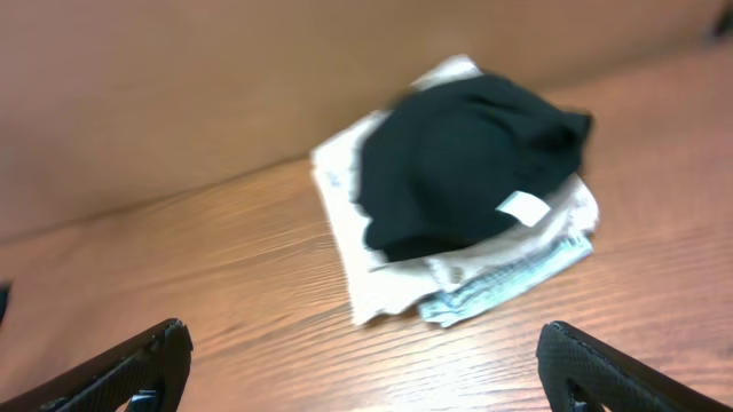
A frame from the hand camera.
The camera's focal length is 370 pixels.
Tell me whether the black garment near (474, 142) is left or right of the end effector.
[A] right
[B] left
[A] right
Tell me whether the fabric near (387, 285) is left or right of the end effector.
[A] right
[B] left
[A] right
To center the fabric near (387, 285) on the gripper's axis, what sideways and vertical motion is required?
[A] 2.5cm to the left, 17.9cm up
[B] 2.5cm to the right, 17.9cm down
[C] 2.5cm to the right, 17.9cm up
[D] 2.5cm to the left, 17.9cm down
[B] 2.5cm to the right, 17.9cm down
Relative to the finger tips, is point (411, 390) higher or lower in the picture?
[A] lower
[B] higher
[A] lower
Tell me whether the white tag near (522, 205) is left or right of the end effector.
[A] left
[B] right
[B] right
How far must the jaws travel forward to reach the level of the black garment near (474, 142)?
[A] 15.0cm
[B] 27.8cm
[B] 27.8cm
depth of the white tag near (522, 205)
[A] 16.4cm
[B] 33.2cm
[B] 33.2cm
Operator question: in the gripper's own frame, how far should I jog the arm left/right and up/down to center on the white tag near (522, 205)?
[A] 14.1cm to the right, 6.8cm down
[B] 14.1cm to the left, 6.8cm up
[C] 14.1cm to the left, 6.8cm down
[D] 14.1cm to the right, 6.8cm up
[A] 14.1cm to the right, 6.8cm down
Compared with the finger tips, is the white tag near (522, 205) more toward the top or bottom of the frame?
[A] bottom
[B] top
[B] top
